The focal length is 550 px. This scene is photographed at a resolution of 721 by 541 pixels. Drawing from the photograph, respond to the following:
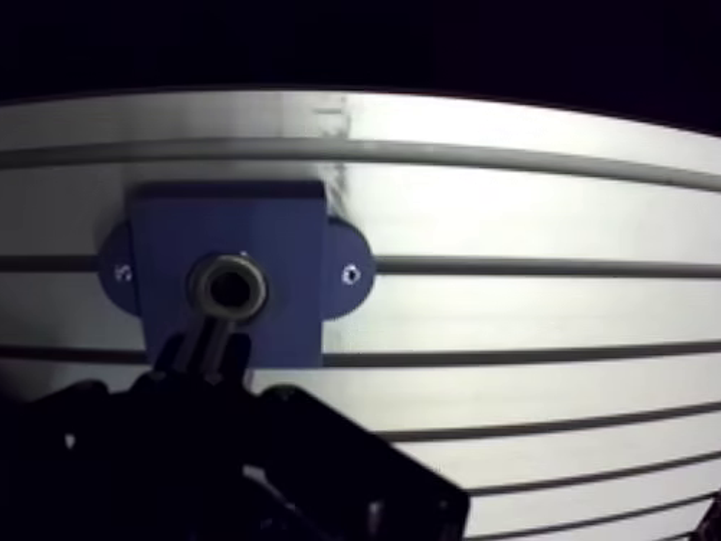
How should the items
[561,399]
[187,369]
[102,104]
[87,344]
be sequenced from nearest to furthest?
[187,369]
[102,104]
[87,344]
[561,399]

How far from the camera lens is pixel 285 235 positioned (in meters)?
0.204

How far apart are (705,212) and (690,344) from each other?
0.089 m

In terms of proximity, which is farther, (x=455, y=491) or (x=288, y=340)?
(x=288, y=340)

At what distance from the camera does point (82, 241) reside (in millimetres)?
219

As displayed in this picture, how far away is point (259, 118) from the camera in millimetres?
208

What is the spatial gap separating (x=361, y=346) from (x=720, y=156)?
21.0 cm

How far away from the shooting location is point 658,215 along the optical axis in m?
0.246

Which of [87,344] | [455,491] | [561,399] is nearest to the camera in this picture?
[455,491]

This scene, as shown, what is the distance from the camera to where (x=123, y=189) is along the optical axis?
212mm

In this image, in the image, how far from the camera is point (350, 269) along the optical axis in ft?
0.763

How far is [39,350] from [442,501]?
0.235m

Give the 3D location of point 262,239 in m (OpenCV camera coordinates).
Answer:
(-0.036, -0.012, 0.204)

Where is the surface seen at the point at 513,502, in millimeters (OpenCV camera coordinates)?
(100, 147, 322)

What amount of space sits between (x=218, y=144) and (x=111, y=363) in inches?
4.84

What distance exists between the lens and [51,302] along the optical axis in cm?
23.0

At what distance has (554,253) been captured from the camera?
0.812 feet

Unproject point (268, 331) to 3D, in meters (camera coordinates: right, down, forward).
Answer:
(-0.037, 0.025, 0.220)

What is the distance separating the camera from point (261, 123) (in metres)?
0.209

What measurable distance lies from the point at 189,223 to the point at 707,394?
12.95 inches

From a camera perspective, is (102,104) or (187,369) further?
(102,104)

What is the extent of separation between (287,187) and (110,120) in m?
0.078

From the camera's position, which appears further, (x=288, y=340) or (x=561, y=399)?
(x=561, y=399)
